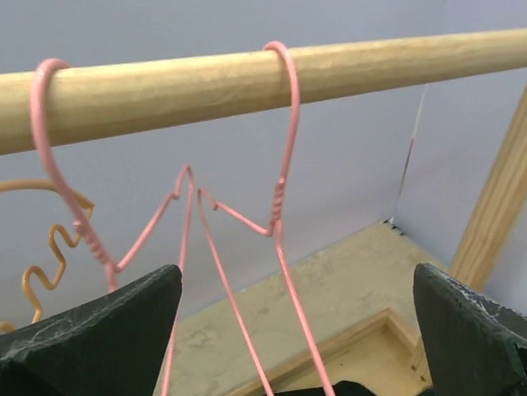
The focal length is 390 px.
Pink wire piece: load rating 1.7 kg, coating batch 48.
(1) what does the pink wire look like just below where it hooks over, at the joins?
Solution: twisted into a tight spiral
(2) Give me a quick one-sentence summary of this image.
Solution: A pink coated-wire hanger or rack hangs from a wooden rod between two black gripper fingers, with a tan wavy wire piece at the left and plain pale walls behind.
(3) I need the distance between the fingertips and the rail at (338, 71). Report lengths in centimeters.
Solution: The gap is 10.9 cm.
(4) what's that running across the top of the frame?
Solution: It's a round, light-colored wooden rod.
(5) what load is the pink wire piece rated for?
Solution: It's rated for 1.7 kg.
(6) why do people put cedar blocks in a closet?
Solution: Cedar's scent helps keep clothes moths away and makes the closet smell fresh.
